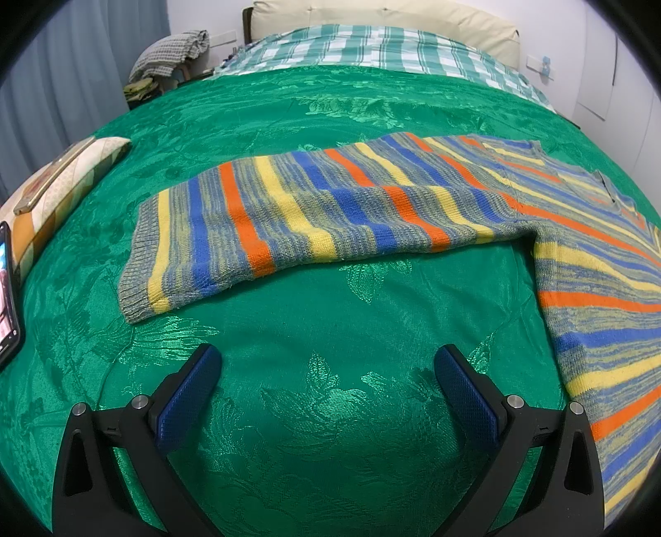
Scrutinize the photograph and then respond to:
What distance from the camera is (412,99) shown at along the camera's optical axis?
29.5 cm

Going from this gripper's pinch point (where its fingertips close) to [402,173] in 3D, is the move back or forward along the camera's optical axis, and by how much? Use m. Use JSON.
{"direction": "forward", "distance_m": 0.024}

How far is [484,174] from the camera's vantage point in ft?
0.51

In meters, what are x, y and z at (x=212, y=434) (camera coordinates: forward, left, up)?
(0.074, 0.044, -0.061)

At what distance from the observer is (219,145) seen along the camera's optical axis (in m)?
0.21

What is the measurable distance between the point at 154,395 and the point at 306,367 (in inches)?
2.23

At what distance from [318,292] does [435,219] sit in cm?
7.5

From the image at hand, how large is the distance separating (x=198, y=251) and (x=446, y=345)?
12.3 cm

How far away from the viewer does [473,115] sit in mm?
258

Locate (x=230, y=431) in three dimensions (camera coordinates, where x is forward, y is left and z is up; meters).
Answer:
(0.076, 0.036, -0.058)

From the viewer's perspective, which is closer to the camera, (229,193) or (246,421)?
(246,421)

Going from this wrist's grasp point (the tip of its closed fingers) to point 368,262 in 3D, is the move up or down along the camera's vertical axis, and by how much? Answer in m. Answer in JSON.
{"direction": "up", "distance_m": 0.040}

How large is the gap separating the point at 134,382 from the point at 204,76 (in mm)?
1873

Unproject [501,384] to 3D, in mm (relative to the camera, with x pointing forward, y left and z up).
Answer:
(81, -73, -46)

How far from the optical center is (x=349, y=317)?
10.3cm

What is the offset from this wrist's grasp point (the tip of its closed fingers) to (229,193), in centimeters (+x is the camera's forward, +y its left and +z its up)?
(1.7, 6.3, 8.5)

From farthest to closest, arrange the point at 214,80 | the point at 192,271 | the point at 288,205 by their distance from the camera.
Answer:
the point at 214,80, the point at 288,205, the point at 192,271

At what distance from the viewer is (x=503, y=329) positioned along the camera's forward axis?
0.10m

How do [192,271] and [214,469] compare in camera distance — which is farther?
[192,271]

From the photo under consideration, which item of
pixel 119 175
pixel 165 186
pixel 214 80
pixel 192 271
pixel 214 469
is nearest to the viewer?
pixel 214 469

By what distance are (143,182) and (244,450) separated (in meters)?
0.24

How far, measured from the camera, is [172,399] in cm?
6.2

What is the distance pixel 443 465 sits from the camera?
6.5 centimetres

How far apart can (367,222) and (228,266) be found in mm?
71

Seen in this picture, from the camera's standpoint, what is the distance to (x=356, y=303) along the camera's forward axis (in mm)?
106

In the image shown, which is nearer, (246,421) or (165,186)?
(246,421)

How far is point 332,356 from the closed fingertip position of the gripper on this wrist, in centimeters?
3.8
